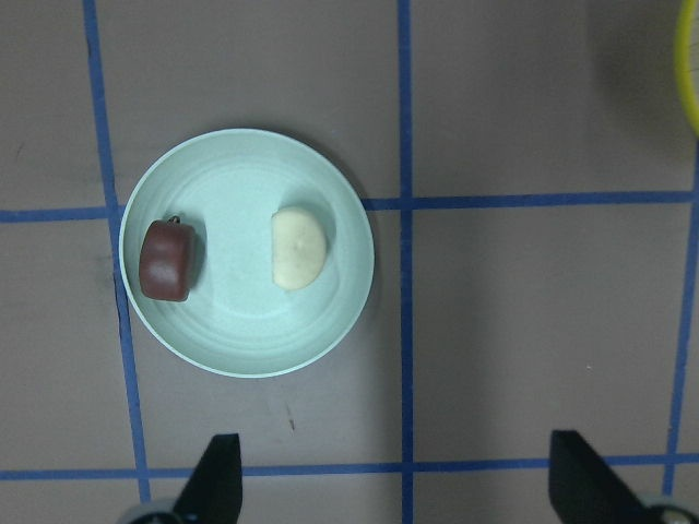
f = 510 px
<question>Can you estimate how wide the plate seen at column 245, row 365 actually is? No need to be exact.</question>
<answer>20 centimeters</answer>
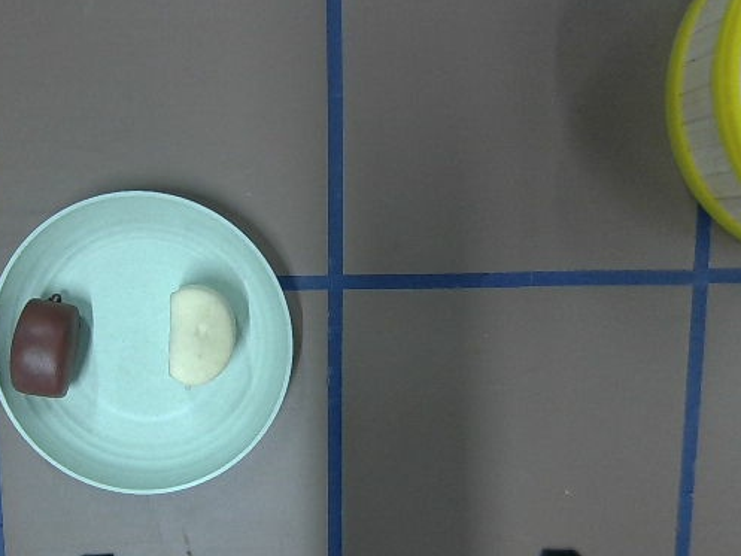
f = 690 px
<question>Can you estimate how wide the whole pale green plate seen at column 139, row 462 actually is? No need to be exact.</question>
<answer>20 centimeters</answer>
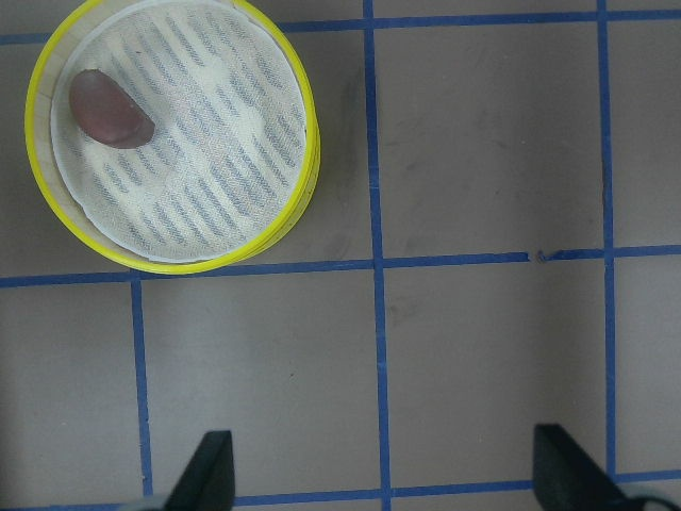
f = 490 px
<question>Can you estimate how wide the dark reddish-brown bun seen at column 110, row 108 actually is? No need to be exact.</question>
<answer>4 centimeters</answer>
